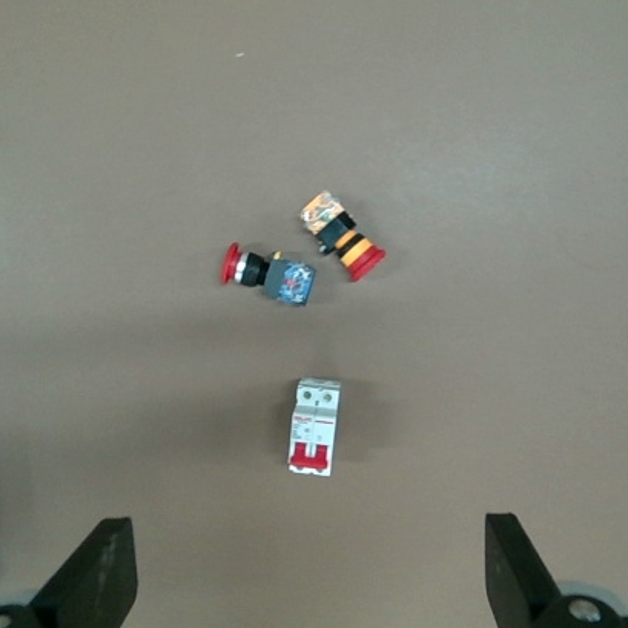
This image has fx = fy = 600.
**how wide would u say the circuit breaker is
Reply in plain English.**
Close to 3.6 cm.

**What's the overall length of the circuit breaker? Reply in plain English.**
Probably 7.8 cm.

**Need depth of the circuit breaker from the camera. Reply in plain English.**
Around 48.6 cm.

